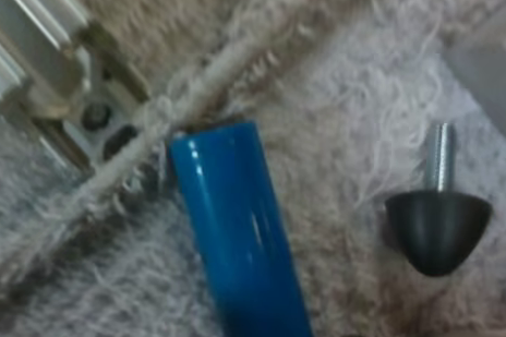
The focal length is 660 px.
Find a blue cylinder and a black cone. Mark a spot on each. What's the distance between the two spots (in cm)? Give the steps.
Blue cylinder: pixel (224, 178), depth ≈ 12.3 cm
Black cone: pixel (440, 227), depth ≈ 12.9 cm
Gap across the image ≈ 4.3 cm
Depth gap = 12.9 − 12.3 = 0.6 cm
Straight-line distance = √(gap across the image² + depth gap²) = √(4.3² + 0.6²) = 4.3 cm
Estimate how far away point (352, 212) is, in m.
0.138
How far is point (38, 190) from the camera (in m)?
0.135
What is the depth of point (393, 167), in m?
0.139
